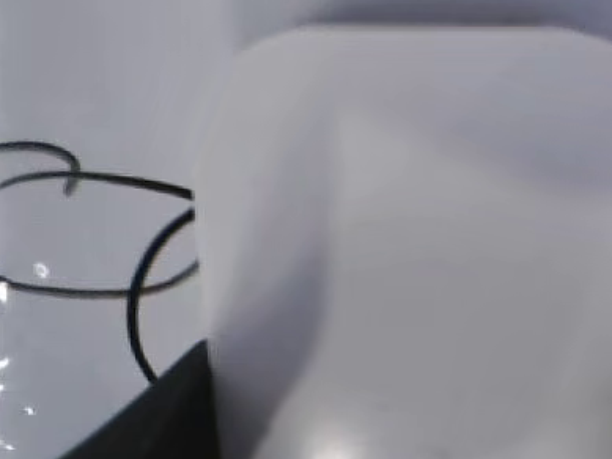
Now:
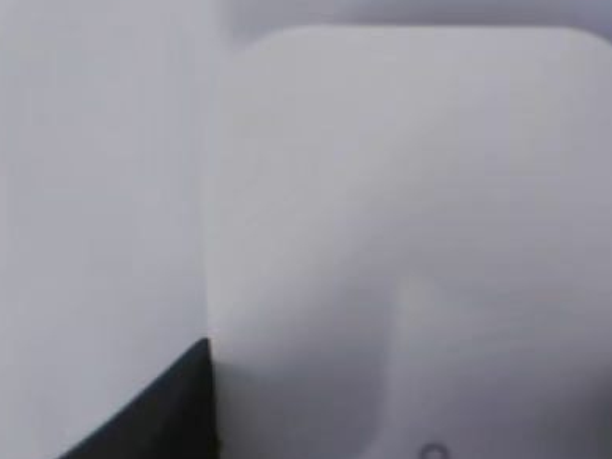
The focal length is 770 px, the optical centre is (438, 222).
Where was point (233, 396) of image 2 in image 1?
on the gripper
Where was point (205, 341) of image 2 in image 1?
on the gripper
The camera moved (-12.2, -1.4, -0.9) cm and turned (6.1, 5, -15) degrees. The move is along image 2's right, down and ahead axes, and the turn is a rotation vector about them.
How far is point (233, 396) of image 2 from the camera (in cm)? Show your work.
Match in image 1: it moves with the camera, so can't triangulate
Depth: about 10.7 cm
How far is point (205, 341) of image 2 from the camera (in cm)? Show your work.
Match in image 1: it moves with the camera, so can't triangulate
Depth: about 11.2 cm
